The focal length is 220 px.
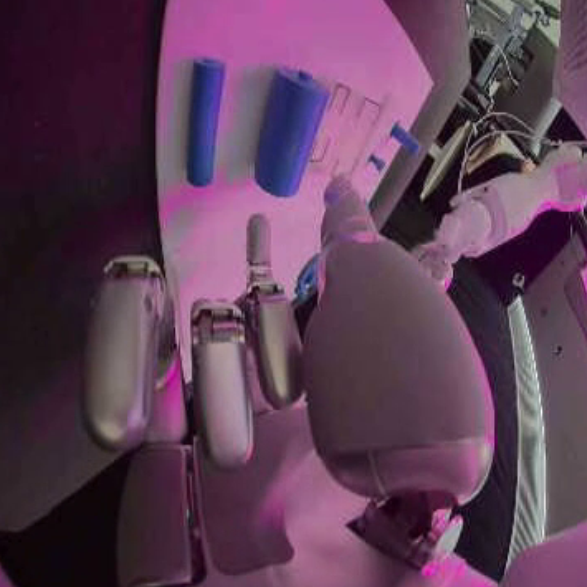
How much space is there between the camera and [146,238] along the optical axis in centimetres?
12.1

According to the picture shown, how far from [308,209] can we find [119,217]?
0.620 feet

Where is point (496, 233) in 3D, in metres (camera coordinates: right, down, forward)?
(0.414, -0.092, 0.330)

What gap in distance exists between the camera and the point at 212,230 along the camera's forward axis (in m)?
0.156

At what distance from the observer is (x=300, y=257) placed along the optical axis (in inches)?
12.61

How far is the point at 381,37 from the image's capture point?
126 millimetres

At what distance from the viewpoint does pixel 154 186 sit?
10.5cm

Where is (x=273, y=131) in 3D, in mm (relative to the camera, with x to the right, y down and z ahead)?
(-12, -72, 111)

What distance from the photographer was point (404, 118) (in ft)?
0.845

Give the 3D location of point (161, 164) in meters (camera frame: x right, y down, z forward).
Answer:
(-0.068, -0.051, 0.095)

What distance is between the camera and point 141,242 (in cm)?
11.9

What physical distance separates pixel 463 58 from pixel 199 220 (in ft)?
1.838

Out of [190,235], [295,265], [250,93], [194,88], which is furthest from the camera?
[295,265]

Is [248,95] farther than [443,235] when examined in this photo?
No

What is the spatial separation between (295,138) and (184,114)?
59 mm

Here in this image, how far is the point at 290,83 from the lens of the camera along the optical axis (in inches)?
3.67

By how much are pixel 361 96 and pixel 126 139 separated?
16.4 cm

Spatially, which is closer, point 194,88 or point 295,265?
point 194,88

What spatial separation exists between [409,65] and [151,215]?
279 mm

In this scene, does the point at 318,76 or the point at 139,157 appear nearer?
the point at 139,157

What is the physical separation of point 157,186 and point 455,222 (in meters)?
0.476

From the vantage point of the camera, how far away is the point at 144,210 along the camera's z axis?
109 mm

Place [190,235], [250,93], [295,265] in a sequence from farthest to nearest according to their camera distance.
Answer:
[295,265]
[190,235]
[250,93]
